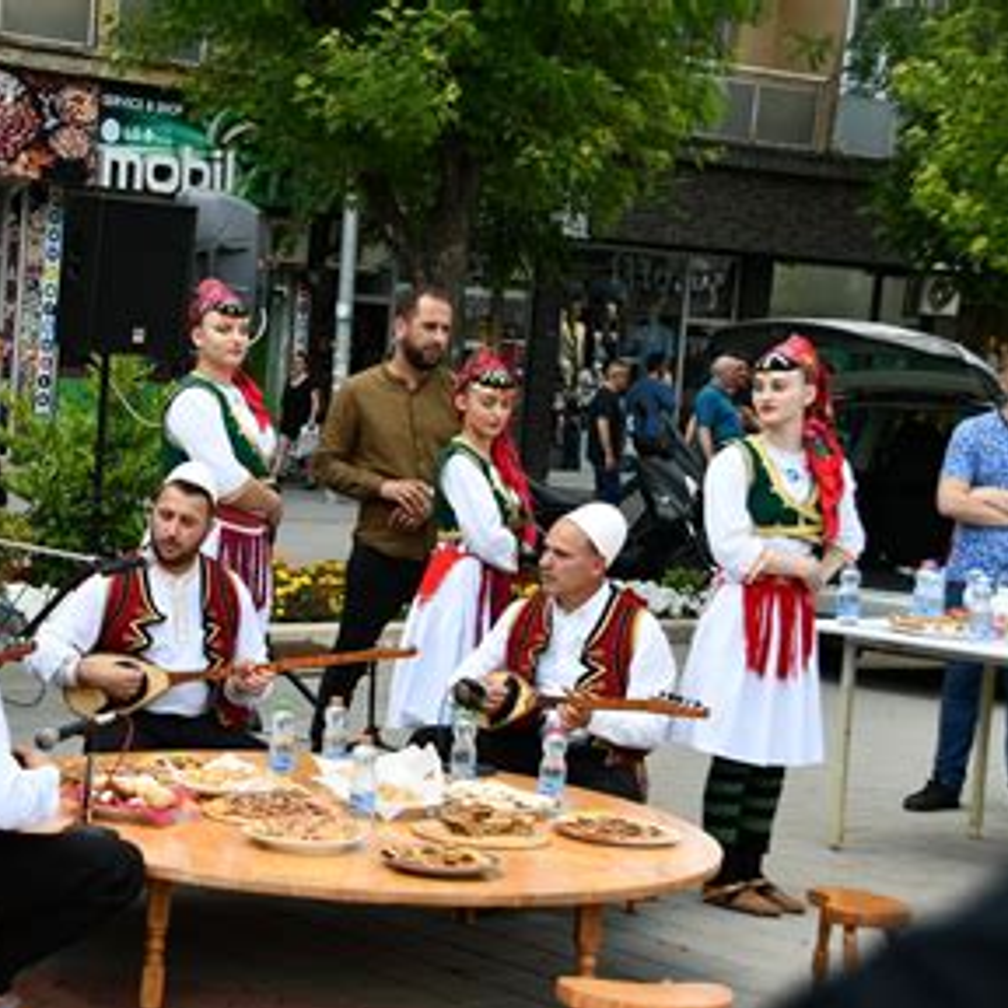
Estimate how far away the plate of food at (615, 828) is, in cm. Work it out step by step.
Endpoints: (551, 824), (678, 838)
True span ~ 36.2 cm
Span in pixels = sqrt((678 - 551)**2 + (838 - 824)**2) = 128 px
Focal length ~ 2370 px
Depth = focal length * true span / span in pixels = 2370 * 36.2 / 128 = 670.3 cm
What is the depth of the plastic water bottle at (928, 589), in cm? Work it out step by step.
Endpoints: (930, 560), (929, 618)
True span ~ 23.4 cm
Span in pixels = sqrt((930 - 929)**2 + (618 - 560)**2) = 58 px
Depth = focal length * true span / span in pixels = 2370 * 23.4 / 58 = 956.2 cm
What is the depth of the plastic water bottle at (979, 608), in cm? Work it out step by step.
Endpoints: (977, 569), (979, 639)
True span ~ 26.3 cm
Span in pixels = sqrt((979 - 977)**2 + (639 - 569)**2) = 70 px
Depth = focal length * true span / span in pixels = 2370 * 26.3 / 70 = 890.4 cm
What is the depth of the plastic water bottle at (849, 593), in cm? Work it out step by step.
Endpoints: (852, 564), (849, 621)
True span ~ 21.9 cm
Span in pixels = sqrt((852 - 849)**2 + (621 - 564)**2) = 57 px
Depth = focal length * true span / span in pixels = 2370 * 21.9 / 57 = 910.6 cm
